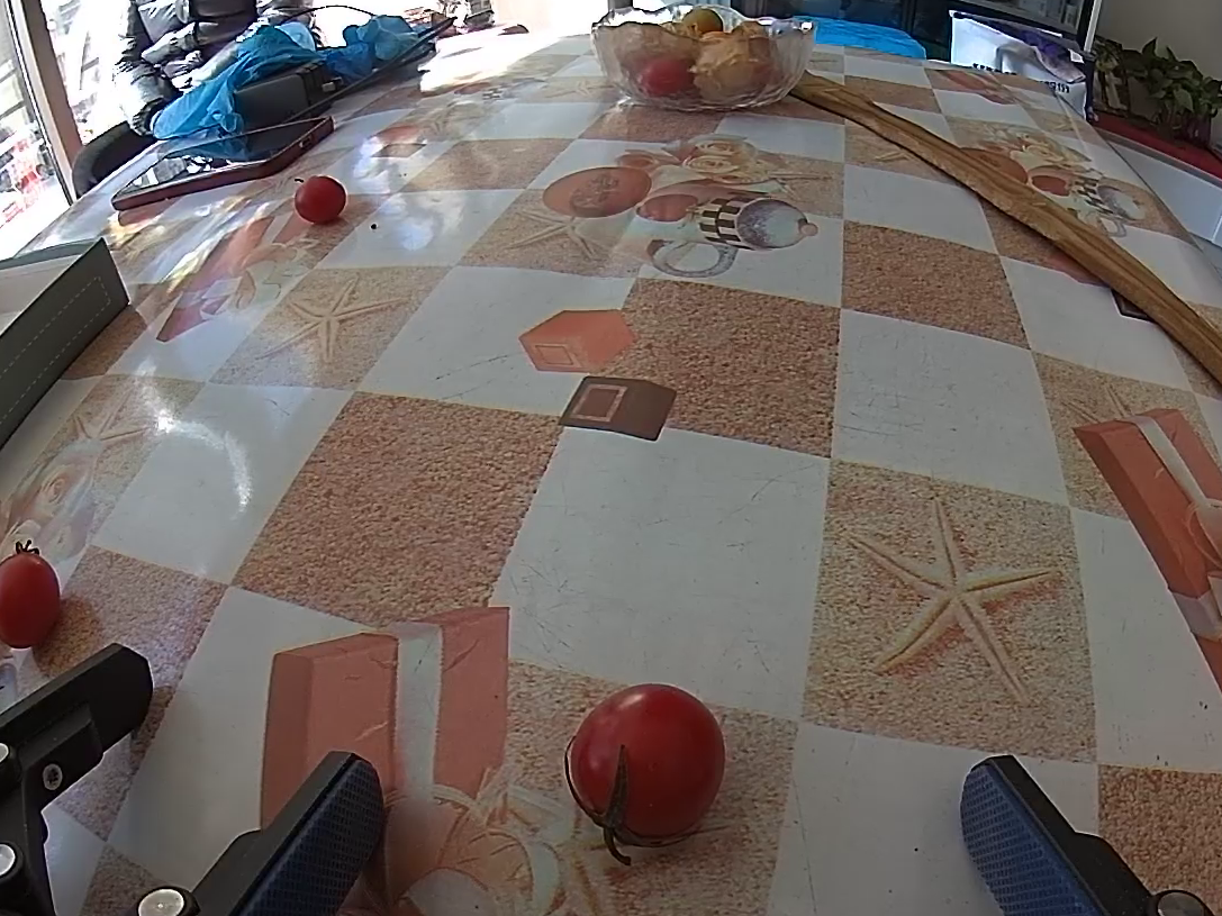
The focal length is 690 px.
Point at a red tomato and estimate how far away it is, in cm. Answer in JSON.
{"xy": [645, 763], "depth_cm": 9.6}
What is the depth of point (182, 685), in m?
0.120
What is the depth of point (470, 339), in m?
0.185
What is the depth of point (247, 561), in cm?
13.9
